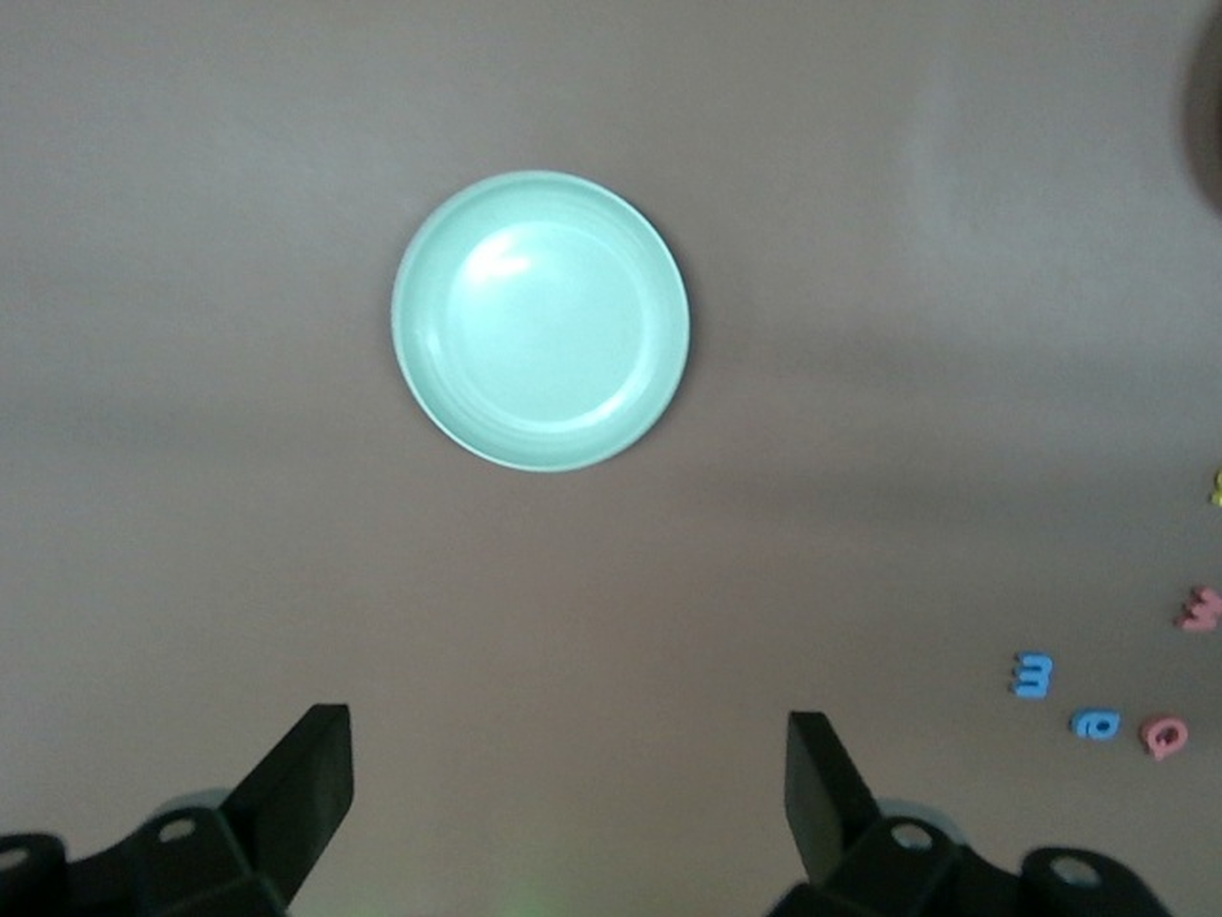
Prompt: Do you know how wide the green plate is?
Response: 20.2 cm.

